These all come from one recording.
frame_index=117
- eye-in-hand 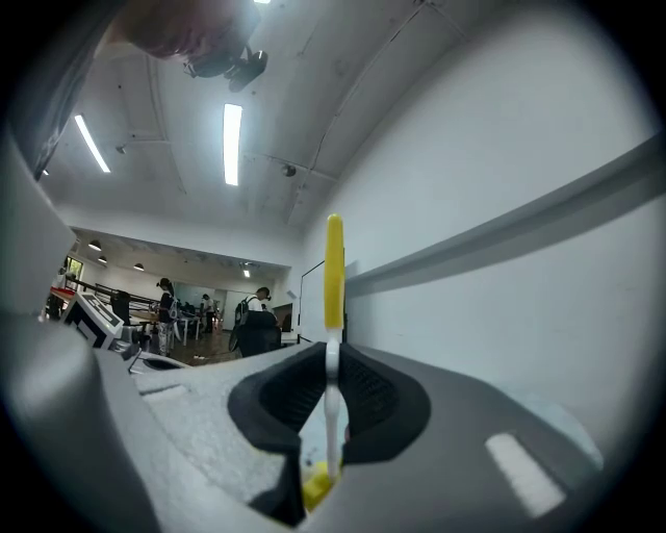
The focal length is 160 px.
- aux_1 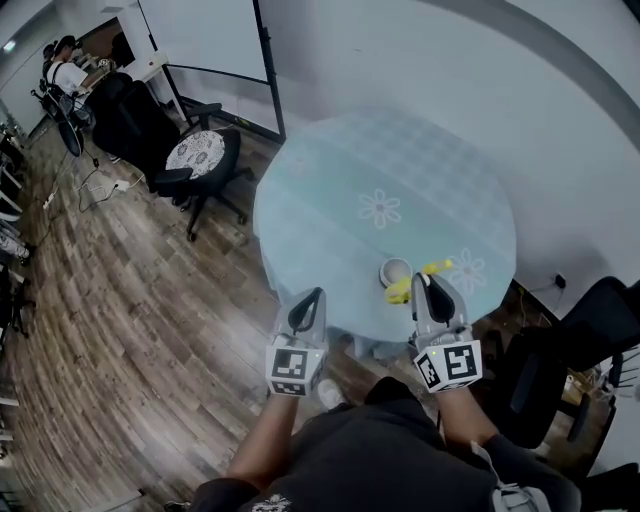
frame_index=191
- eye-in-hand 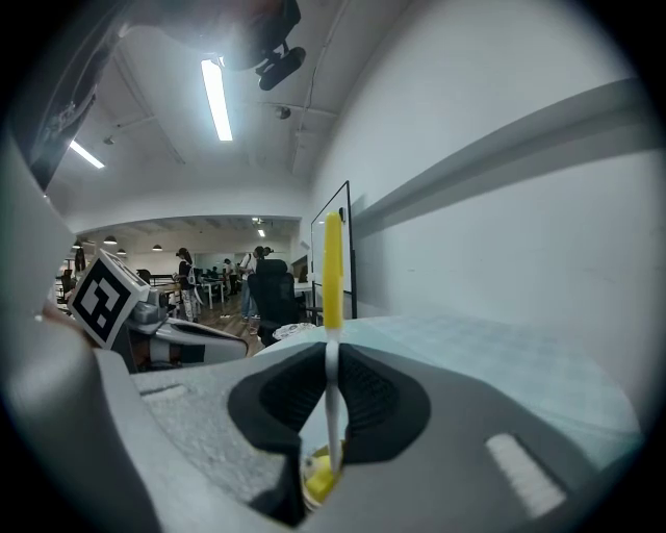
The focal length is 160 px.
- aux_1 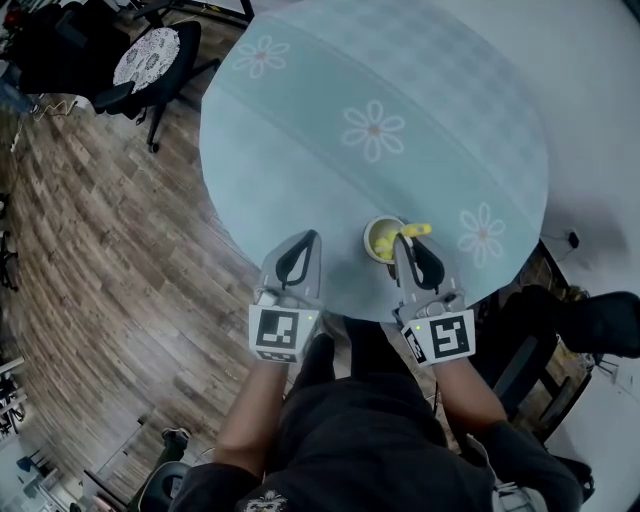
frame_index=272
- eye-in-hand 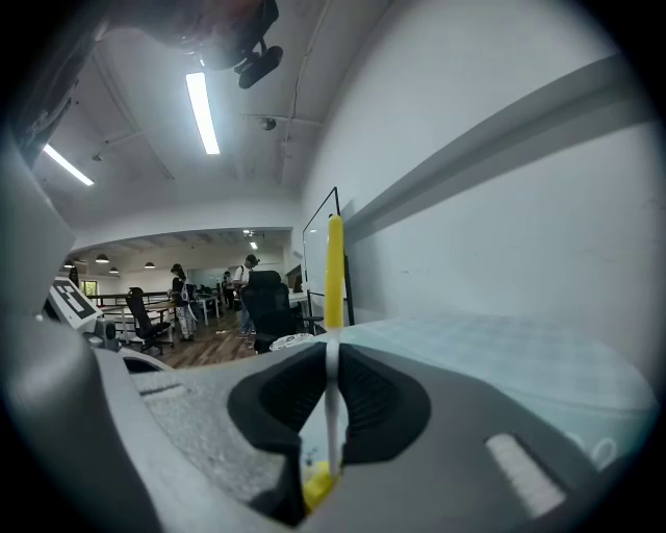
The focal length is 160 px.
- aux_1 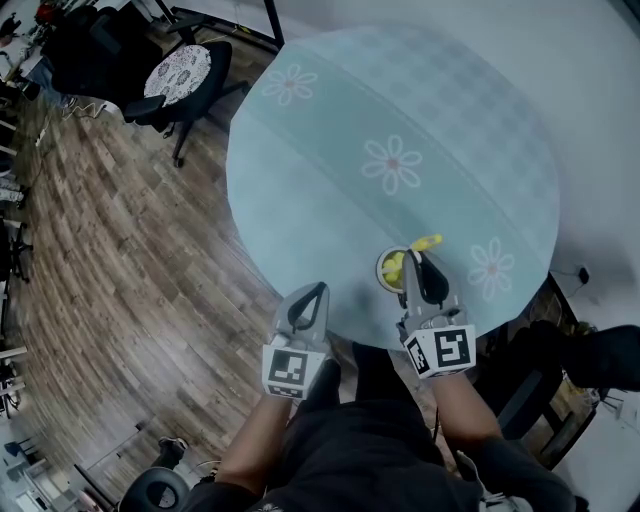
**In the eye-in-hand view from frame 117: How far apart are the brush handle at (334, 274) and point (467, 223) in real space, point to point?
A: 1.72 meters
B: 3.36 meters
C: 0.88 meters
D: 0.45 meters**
C

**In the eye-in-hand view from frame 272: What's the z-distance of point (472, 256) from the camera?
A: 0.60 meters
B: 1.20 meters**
A

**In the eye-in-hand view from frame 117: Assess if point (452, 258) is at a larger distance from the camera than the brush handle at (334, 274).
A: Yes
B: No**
A

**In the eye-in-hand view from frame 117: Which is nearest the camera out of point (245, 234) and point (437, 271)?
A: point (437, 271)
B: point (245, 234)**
A

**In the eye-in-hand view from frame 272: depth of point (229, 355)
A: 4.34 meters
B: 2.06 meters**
B

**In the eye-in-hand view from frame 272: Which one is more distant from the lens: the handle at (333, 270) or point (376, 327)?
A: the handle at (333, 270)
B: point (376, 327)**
B

